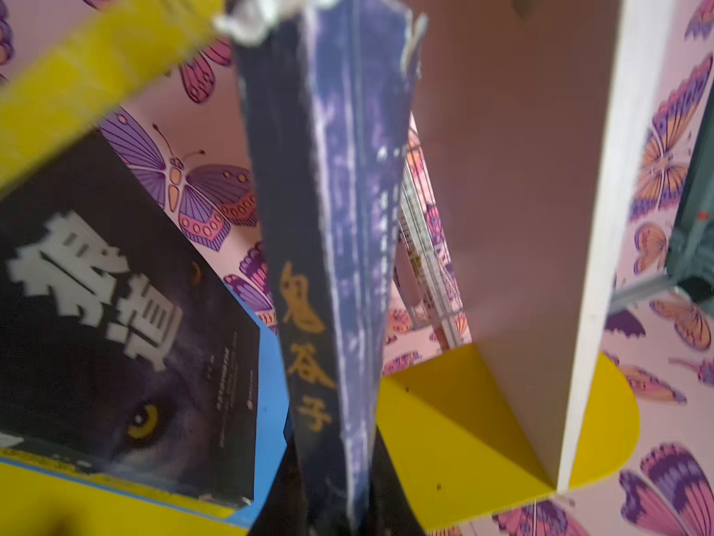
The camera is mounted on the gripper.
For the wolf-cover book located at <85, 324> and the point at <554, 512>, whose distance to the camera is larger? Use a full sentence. Measured from the camera, the farther of the wolf-cover book located at <85, 324> and the point at <554, 512> is the point at <554, 512>.
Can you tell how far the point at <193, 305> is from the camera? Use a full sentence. The point at <193, 305> lies at roughly 22.4 cm from the camera.
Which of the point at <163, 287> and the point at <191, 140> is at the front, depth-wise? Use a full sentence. Of the point at <163, 287> and the point at <191, 140>, the shallower in depth is the point at <163, 287>.
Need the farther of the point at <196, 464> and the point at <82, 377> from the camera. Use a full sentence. Of the two, the point at <196, 464> and the point at <82, 377>, the farther is the point at <196, 464>.
